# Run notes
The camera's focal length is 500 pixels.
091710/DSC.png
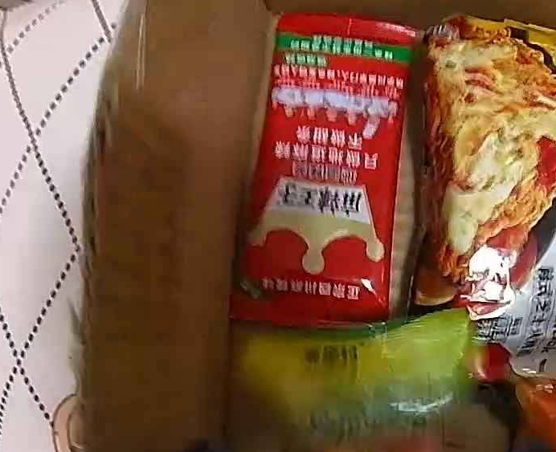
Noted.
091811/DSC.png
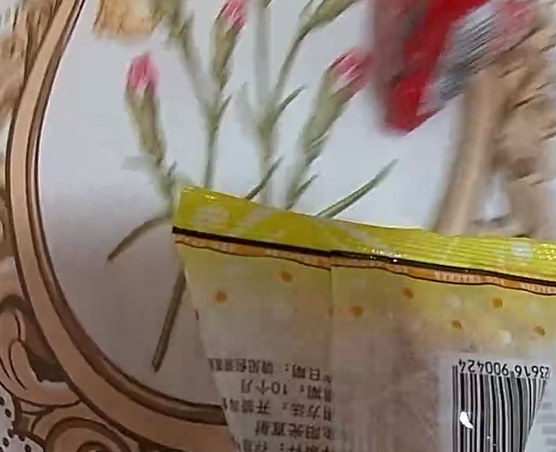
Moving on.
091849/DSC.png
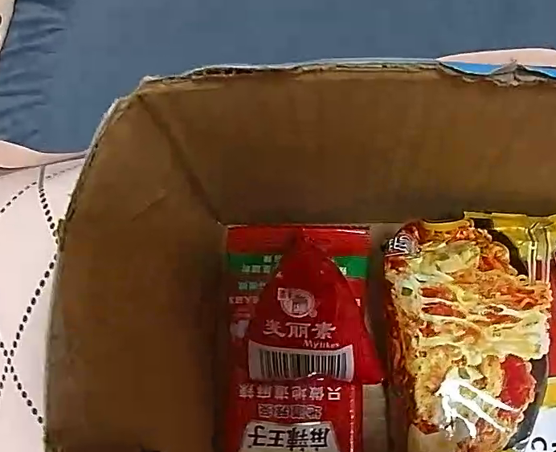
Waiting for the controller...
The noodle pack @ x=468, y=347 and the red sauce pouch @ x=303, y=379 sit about 2.5 inches from each other.
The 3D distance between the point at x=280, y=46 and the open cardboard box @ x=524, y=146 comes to 23.9 inches.
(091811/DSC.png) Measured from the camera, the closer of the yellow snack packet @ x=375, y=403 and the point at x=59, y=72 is the yellow snack packet @ x=375, y=403.
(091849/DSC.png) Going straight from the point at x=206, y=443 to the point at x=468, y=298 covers 4.4 inches.
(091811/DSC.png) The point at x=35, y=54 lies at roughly 5.9 inches from the camera.
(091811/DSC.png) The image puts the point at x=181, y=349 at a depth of 5.3 inches.
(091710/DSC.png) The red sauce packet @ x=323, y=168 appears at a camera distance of 7.5 inches.
